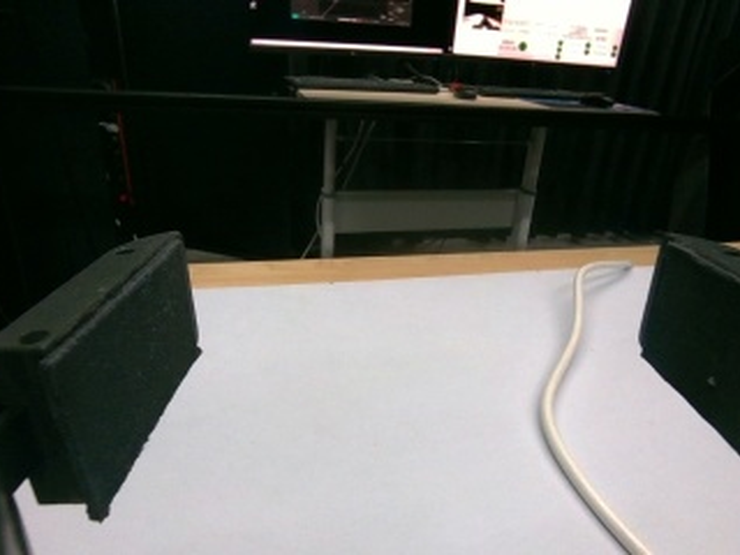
Tell me the distance from the viewpoint to point (100, 68). [cm] Just the number. 136
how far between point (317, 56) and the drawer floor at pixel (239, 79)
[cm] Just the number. no drawer floor visible
Give a pixel on a lit monitor, and its distance along the optical axis in cm. (542, 28), 157cm
